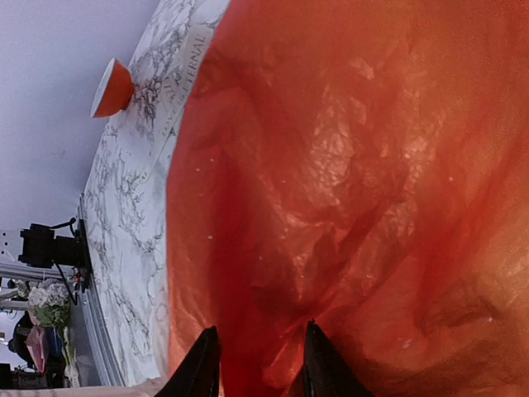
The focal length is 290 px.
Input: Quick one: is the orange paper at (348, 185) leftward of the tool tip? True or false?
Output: false
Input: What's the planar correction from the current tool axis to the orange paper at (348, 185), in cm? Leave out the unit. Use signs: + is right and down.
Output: 4, -4
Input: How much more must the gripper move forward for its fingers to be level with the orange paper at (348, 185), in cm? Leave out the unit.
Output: 4
